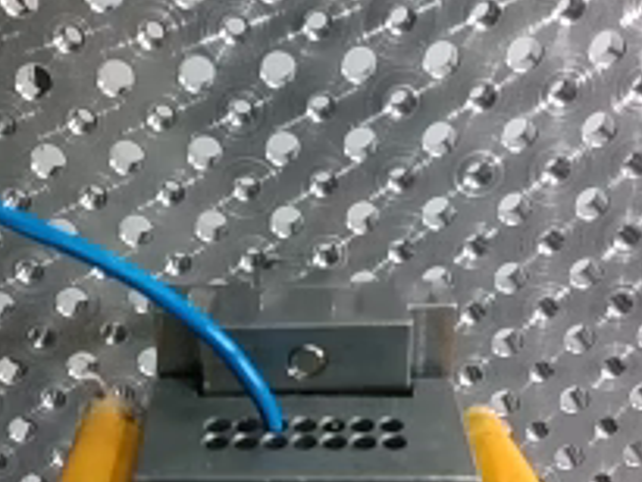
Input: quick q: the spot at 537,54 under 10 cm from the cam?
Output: No.
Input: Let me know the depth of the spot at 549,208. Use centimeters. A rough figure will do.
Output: ~26 cm.
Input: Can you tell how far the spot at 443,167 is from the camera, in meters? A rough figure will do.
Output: ~0.25 m.
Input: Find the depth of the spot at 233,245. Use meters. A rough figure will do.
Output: ~0.25 m.
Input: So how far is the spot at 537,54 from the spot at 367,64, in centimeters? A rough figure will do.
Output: ~4 cm.
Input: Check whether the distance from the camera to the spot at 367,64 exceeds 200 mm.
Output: Yes.
